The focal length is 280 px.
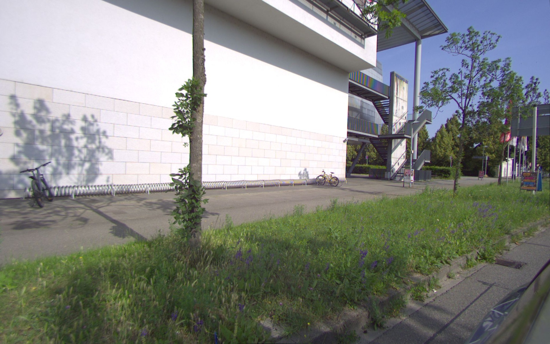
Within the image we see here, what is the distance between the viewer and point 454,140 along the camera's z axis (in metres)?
59.8

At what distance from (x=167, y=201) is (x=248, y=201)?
272cm

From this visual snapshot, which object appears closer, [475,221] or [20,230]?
[20,230]

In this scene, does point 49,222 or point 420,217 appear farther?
point 420,217

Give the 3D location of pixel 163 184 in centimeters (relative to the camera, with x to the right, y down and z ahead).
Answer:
(-451, 63, 1192)

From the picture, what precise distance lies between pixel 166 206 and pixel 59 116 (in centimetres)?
497

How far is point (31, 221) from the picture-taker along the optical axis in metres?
6.01

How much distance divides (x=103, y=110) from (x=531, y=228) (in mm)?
13351

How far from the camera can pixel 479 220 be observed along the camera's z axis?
17.9ft

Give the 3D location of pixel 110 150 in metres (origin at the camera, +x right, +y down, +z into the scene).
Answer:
(-6.05, -0.65, 10.69)

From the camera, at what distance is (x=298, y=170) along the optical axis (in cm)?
1840

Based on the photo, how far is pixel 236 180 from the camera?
1436 cm

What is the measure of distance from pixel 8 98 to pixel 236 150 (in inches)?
346

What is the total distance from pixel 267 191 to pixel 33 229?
903 centimetres

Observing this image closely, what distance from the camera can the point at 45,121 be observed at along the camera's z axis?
930 cm

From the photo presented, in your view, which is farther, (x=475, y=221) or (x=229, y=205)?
(x=229, y=205)

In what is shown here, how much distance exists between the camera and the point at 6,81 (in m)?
8.63

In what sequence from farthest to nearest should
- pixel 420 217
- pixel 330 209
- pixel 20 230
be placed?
pixel 330 209 → pixel 420 217 → pixel 20 230

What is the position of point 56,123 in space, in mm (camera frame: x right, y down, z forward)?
(-7185, -1466, 9504)

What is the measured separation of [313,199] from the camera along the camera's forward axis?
1125 cm

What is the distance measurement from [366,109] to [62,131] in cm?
2927

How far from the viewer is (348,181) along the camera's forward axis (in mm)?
22583

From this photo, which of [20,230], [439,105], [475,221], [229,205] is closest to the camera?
[20,230]
